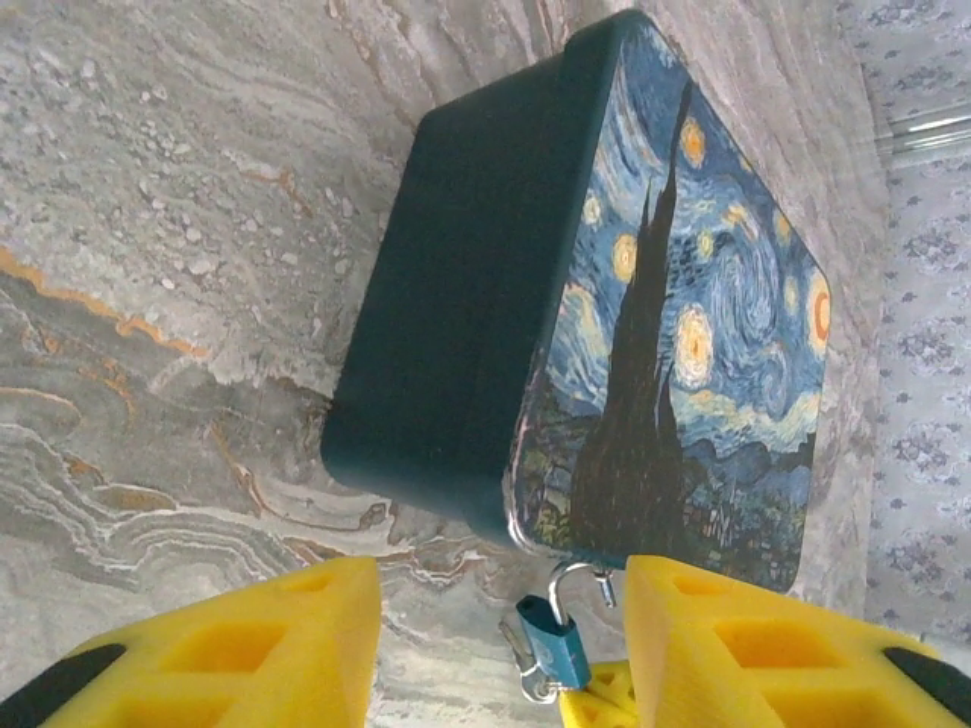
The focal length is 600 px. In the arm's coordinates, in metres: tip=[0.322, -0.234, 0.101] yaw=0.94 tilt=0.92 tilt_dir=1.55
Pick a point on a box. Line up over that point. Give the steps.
Box: pixel (457, 290)
Spot straight below the gripper: (255, 509)
Error right in the picture ≈ 0.028 m
Error up in the picture ≈ 0.054 m
Picture right, in the arm's axes = (cos(yaw), sin(yaw)) = (cos(0.94), sin(0.94)) = (0.590, 0.808)
Picture up, in the arm's axes = (-sin(yaw), cos(yaw)) = (-0.808, 0.590)
Move = error right × picture right + error up × picture up = 0.028 × (0.590, 0.808) + 0.054 × (-0.808, 0.590) = (-0.027, 0.054) m
Target = tip + move = (0.322, -0.234) + (-0.027, 0.054) = (0.295, -0.180) m
Length of the move = √((-0.027)² + 0.054²) = 0.060 m
Lined up before the move (within 0.02 m)? 0.060 ≥ 0.02, so no
